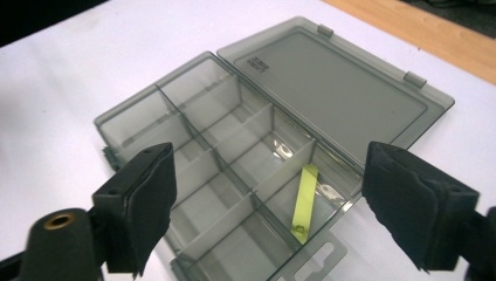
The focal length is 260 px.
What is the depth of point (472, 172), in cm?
21.3
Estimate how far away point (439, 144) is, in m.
0.23
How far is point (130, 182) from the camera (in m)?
0.07
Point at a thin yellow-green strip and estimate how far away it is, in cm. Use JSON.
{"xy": [304, 203], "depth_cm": 20.5}
